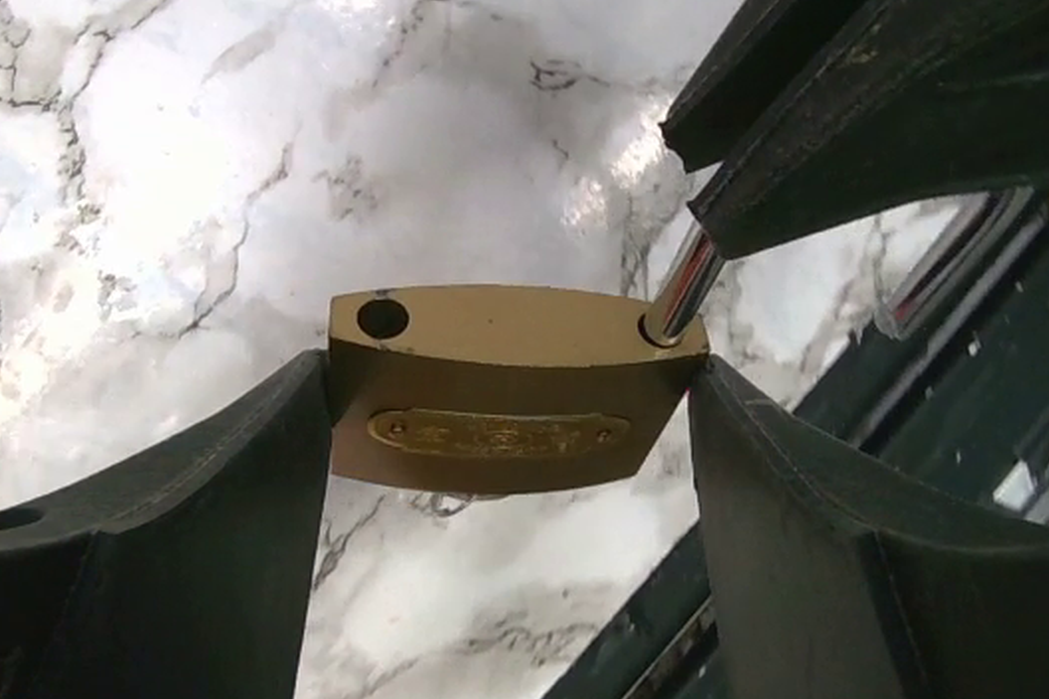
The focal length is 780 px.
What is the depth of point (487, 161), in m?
0.207
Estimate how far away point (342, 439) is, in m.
0.143
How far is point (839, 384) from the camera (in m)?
0.244
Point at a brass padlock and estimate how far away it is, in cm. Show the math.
Position in the image: (477, 388)
Edge pixels: (332, 390), (684, 390)
Span in the image = 684 - 332 = 352 px
Physical span ≈ 6.2 cm
Distance = focal length * physical span / span in the image = 780 * 6.2 / 352 = 13.7 cm
